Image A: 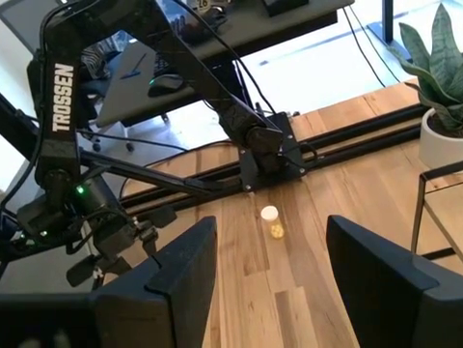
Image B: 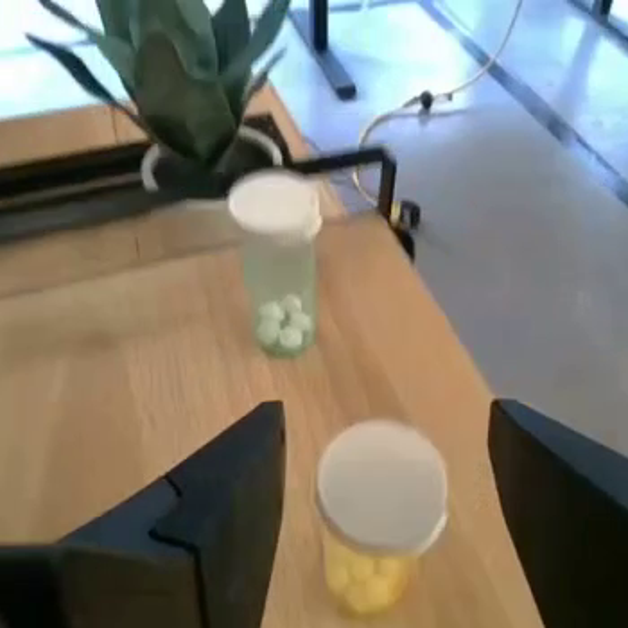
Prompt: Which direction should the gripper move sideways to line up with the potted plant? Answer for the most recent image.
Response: Left.

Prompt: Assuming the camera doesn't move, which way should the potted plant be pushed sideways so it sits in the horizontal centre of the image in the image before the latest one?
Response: Left.

